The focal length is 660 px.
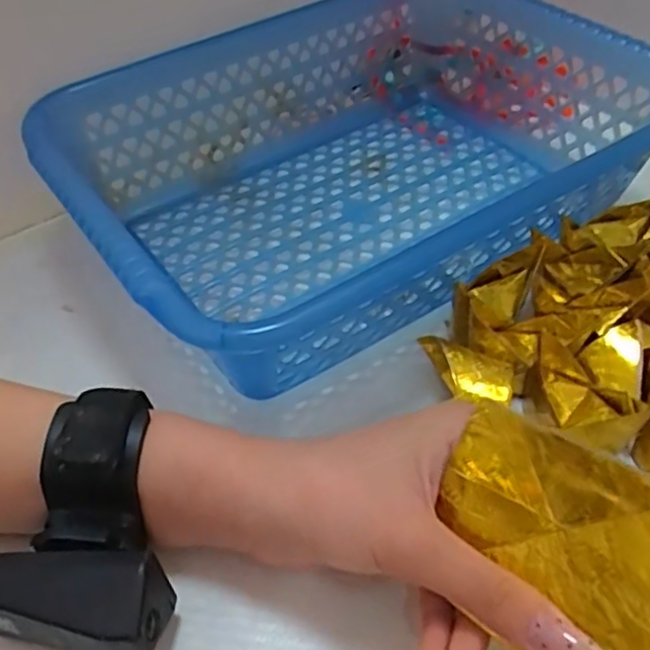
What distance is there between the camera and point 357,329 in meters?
0.313

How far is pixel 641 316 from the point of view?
333 mm

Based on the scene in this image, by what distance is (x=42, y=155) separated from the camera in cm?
33.5

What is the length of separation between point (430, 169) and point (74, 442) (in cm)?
30.6

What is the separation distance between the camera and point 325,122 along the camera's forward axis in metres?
0.481

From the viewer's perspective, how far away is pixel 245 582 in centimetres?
26.5

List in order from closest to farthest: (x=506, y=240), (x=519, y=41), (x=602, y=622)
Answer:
(x=602, y=622) < (x=506, y=240) < (x=519, y=41)

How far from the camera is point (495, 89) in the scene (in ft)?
1.565

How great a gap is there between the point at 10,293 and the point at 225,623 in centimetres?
23.5

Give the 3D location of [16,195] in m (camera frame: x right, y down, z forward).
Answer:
(-0.188, -0.079, 0.396)

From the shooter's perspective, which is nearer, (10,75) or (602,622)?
(602,622)

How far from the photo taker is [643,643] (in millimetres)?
185

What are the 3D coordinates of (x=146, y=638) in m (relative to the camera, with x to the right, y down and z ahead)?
(-0.061, 0.107, 0.224)

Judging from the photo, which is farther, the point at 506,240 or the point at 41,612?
the point at 506,240

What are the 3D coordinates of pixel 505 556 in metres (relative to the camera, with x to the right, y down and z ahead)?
(0.060, 0.077, 0.220)

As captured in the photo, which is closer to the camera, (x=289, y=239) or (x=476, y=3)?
(x=289, y=239)

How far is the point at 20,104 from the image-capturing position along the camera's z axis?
0.343 m

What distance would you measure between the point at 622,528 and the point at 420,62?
412mm

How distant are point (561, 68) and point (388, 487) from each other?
0.326m

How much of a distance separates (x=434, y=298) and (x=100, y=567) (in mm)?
201

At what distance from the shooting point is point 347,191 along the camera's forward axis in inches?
17.22

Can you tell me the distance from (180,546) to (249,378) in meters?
0.078

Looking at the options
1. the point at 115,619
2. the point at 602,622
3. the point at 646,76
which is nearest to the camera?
the point at 602,622
